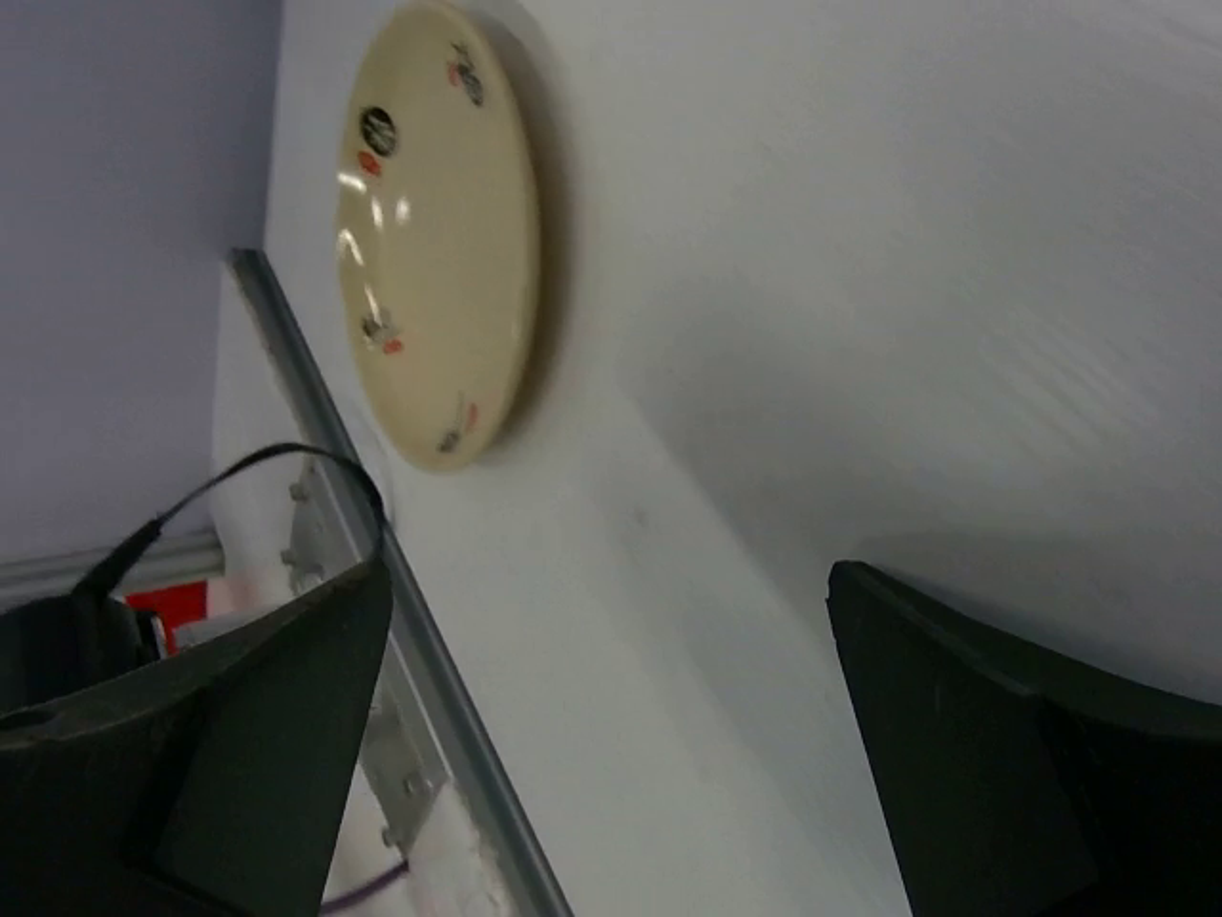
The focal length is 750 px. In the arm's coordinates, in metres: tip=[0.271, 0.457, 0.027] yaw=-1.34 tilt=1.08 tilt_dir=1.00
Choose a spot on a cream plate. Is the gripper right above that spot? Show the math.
Cream plate: pixel (440, 209)
Going straight down, the gripper lands at: (739, 549)
Offset right in the picture ≈ -0.132 m
Offset up in the picture ≈ 0.094 m
Picture right, in the arm's axes = (cos(yaw), sin(yaw)) = (cos(-1.34), sin(-1.34)) = (0.229, -0.973)
Picture up, in the arm's axes = (-sin(yaw), cos(yaw)) = (0.973, 0.229)
Move = offset right * picture right + offset up * picture up = -0.132 * (0.229, -0.973) + 0.094 * (0.973, 0.229) = (0.061, 0.150) m
Goal = tip + move = (0.271, 0.457) + (0.061, 0.150) = (0.332, 0.607) m
Distance to move = sqrt(0.061^2 + 0.150^2) = 0.162 m
Lined up (within 0.02 m)? 0.162 >= 0.02, so no
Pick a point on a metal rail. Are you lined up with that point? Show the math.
Metal rail: pixel (434, 679)
Going straight down, the gripper lands at: (739, 549)
Offset right in the picture ≈ -0.176 m
Offset up in the picture ≈ -0.094 m
Picture right, in the arm's axes = (cos(yaw), sin(yaw)) = (cos(-1.34), sin(-1.34)) = (0.229, -0.973)
Picture up, in the arm's axes = (-sin(yaw), cos(yaw)) = (0.973, 0.229)
Move = offset right * picture right + offset up * picture up = -0.176 * (0.229, -0.973) + (-0.094) * (0.973, 0.229) = (-0.132, 0.150) m
Goal = tip + move = (0.271, 0.457) + (-0.132, 0.150) = (0.139, 0.607) m
Distance to move = sqrt((-0.132)^2 + 0.150^2) = 0.200 m
Lined up (within 0.02 m)? 0.200 >= 0.02, so no
